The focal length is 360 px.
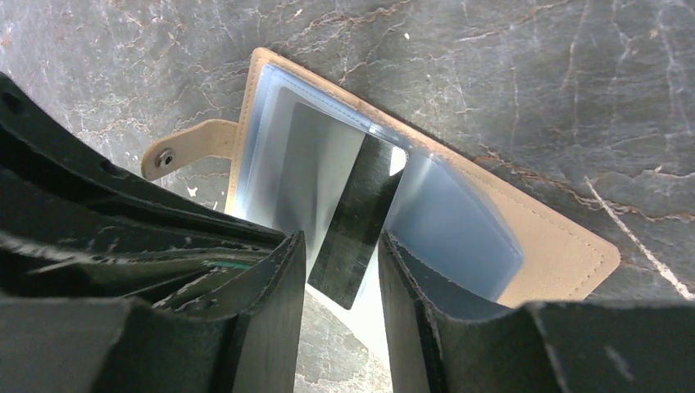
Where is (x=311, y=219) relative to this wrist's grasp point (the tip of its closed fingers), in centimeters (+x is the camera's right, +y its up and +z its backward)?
(-1.4, 0.7, -1.5)

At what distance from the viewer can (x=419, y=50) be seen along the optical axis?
0.408 ft

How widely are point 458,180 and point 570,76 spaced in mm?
46

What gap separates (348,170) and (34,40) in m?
0.32

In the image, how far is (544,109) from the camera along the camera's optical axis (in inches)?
4.28

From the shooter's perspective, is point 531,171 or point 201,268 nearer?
point 531,171

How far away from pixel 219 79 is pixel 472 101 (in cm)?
13.0

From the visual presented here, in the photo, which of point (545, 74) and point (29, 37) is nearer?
point (545, 74)

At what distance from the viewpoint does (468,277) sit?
13.3 centimetres

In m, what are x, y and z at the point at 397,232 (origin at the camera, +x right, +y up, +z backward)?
(0.021, -0.014, -0.143)

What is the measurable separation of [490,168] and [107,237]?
0.12 m

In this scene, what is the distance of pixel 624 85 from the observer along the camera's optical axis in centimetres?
9.7

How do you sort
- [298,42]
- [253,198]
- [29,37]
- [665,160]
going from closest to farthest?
[665,160] → [298,42] → [253,198] → [29,37]

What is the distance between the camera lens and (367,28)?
0.13 metres

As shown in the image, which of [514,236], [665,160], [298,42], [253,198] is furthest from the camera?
[253,198]

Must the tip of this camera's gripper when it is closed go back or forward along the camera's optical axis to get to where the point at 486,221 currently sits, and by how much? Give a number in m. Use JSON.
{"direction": "back", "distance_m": 0.025}

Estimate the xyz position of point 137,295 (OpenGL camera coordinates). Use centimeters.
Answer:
(-7.8, -3.6, -13.1)

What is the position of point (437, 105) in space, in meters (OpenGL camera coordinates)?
(0.033, 0.033, -0.126)

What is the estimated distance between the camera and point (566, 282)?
0.12m

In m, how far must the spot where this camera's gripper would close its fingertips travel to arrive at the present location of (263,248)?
0.03

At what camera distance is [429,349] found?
0.197 ft

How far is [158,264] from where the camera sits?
0.12 metres

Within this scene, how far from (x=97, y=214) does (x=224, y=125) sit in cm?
7.9

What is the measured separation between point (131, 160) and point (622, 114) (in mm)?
285

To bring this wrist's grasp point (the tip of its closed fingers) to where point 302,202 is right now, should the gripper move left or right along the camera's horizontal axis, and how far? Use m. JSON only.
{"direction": "left", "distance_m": 0.018}

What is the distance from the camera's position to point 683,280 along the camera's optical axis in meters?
0.10
